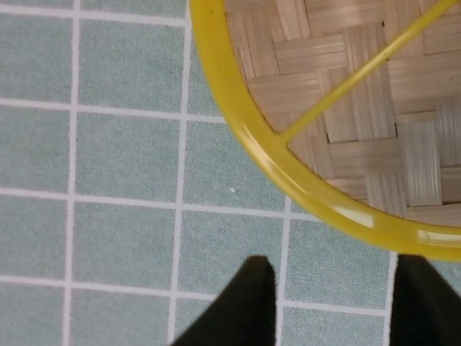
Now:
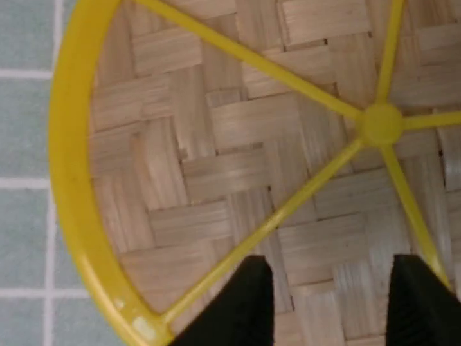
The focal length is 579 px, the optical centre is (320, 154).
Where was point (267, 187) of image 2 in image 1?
[381, 22]
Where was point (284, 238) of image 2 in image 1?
[393, 70]
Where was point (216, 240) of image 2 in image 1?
[332, 69]
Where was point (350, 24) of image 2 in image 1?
out of view
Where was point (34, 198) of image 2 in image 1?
[172, 34]
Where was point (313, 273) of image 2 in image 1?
[417, 103]
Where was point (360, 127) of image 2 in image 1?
out of view
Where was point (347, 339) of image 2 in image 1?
[443, 166]
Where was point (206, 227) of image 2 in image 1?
[323, 58]
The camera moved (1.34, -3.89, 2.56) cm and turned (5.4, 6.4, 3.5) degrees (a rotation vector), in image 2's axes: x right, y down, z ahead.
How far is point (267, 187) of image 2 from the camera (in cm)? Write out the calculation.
Match in image 1: (381, 22)
Lens distortion: small
Without the rotation = (381, 22) rotated by (-5.4, -6.4, -3.5) degrees = (309, 77)
Shift in y = 77 - 187 = -110 px
Pixels from centre = 77 - 154 = -77 px
Depth = (focal length * move down - pixels from centre * move ahead) / shift = (579 * (-3.89) - (-77) * 2.56) / (-110) = (-2252.31 - (-197.12)) / (-110) = -2055.19 / (-110) = 18.7 cm
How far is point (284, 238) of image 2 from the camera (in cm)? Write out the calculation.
Match in image 1: (393, 70)
Lens distortion: small
Without the rotation = (393, 70) rotated by (-5.4, -6.4, -3.5) degrees = (324, 123)
Shift in y = 123 - 238 = -115 px
Pixels from centre = 123 - 154 = -31 px
Depth = (focal length * move down - pixels from centre * move ahead) / shift = (579 * (-3.89) - (-31) * 2.56) / (-115) = (-2252.31 - (-79.36)) / (-115) = -2172.95 / (-115) = 18.9 cm
